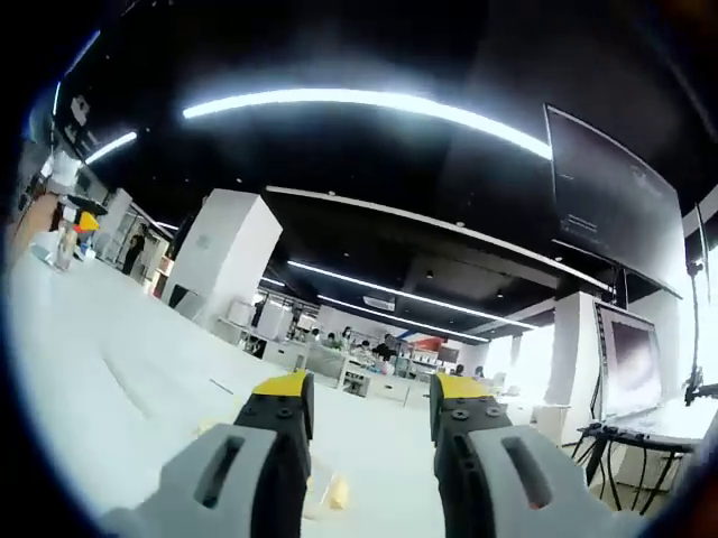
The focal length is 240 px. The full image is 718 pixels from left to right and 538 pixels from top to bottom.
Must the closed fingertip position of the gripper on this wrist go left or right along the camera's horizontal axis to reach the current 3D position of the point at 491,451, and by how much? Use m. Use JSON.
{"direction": "right", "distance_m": 0.023}

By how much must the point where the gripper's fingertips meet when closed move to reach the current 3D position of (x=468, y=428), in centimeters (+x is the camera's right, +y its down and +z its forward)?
(2.1, -0.3, -6.6)

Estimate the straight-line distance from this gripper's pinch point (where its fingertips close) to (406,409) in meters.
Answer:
1.002

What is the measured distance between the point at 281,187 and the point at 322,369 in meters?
2.526

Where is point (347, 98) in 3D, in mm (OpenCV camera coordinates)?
(-181, -1323, 1423)

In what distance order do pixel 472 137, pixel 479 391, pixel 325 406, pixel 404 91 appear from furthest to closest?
pixel 472 137 > pixel 404 91 > pixel 325 406 > pixel 479 391

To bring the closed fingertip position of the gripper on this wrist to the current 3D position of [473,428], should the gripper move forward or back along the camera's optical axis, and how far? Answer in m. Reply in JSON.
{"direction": "back", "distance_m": 0.067}

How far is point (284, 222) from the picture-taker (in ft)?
12.995

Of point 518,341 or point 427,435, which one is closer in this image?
point 427,435

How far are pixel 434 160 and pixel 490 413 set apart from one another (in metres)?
2.584

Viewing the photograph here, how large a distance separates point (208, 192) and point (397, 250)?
3693 millimetres

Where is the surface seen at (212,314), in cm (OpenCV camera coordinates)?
(-213.6, 55.6, 264.3)

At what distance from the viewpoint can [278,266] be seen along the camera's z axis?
5.160 metres

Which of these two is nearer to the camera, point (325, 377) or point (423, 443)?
point (423, 443)

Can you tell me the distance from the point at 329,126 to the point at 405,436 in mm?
2615

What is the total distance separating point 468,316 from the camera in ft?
16.266

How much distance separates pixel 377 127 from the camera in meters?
2.045

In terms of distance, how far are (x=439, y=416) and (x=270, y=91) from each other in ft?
7.495

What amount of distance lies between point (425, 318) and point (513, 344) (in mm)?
2269

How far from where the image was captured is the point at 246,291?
3.383 metres

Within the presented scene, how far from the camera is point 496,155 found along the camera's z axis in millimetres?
1920

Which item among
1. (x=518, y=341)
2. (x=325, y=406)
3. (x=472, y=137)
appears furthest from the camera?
(x=518, y=341)

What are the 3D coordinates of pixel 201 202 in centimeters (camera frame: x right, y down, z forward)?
(-337.4, -141.2, 366.8)

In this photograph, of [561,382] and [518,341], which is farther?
[518,341]

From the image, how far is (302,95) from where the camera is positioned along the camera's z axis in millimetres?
1451

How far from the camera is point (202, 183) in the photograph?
3266mm

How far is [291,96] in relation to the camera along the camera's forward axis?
146.9 cm
